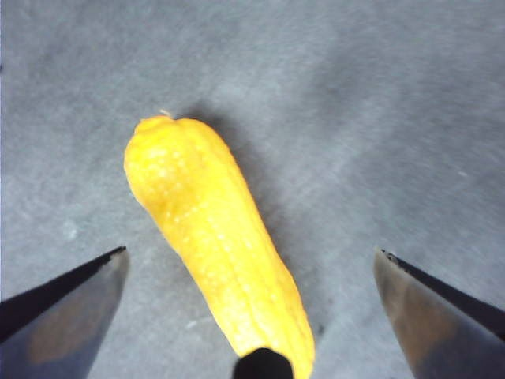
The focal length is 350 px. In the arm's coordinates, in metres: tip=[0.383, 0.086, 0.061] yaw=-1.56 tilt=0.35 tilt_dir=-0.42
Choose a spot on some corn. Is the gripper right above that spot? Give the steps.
Corn: at (212, 245)
Where the gripper would land: (252, 247)
Offset right in the picture ~ -0.016 m
Offset up in the picture ~ 0.002 m
Picture right, in the arm's axes = (cos(yaw), sin(yaw)) = (cos(-1.56), sin(-1.56)) = (0.011, -1.000)
Picture up, in the arm's axes = (-sin(yaw), cos(yaw)) = (1.000, 0.011)
Move = offset right * picture right + offset up * picture up = -0.016 * (0.011, -1.000) + 0.002 * (1.000, 0.011) = (0.002, 0.016) m
Target = tip + move = (0.383, 0.086) + (0.002, 0.016) = (0.385, 0.102) m
Length of the move = sqrt(0.002**2 + 0.016**2) = 0.016 m
Lined up (within 0.02 m)? 0.016 < 0.02, so yes
